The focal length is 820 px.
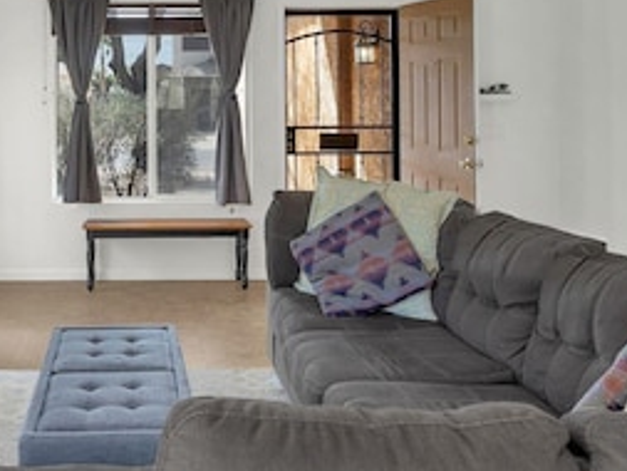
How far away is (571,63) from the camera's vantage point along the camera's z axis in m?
5.18

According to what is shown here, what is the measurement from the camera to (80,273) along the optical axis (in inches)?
230

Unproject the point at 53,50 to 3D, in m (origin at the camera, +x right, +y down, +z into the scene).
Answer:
(-1.85, -1.31, 5.59)

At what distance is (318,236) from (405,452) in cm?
240

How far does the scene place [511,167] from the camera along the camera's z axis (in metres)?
5.32

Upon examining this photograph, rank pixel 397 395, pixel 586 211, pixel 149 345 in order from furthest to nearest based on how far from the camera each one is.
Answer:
pixel 586 211, pixel 149 345, pixel 397 395

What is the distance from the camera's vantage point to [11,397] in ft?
11.8

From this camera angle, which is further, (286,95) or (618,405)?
(286,95)

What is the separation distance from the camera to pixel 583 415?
122cm

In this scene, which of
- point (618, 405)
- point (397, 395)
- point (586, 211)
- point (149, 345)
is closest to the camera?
point (618, 405)

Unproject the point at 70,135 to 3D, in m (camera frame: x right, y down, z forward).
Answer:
(-1.72, -0.71, 5.65)

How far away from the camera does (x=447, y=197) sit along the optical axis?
11.4 ft

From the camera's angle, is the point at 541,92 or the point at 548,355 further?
the point at 541,92

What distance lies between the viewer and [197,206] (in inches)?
234

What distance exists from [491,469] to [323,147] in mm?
5174

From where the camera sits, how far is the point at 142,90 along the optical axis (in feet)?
19.1

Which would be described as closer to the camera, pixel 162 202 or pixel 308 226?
pixel 308 226

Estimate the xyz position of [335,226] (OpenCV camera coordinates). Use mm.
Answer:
(84, -44, 3428)

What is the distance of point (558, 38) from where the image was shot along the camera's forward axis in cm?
523

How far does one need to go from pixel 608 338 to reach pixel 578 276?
299mm

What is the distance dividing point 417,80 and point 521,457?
15.9 feet

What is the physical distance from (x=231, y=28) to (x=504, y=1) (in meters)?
1.82

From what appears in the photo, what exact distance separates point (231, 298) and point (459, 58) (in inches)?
83.8
